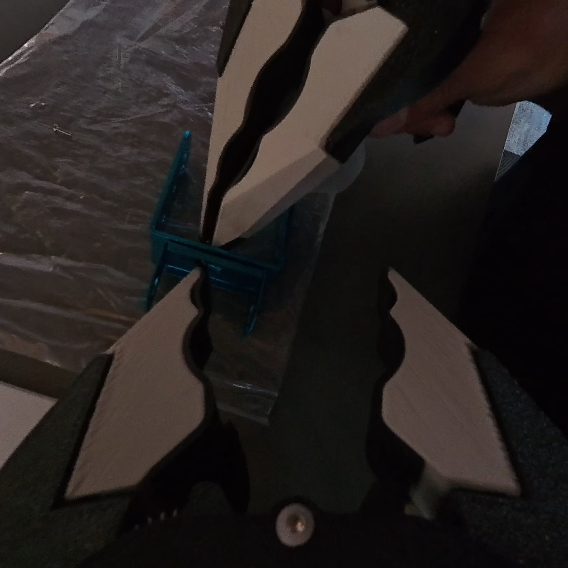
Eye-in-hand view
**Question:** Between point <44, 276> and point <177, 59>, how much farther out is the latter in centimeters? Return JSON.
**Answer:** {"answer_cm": 6.9}

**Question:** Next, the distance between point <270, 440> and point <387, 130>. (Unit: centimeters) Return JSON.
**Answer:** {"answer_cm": 15.8}

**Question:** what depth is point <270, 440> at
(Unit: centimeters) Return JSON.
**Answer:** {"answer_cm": 14.5}

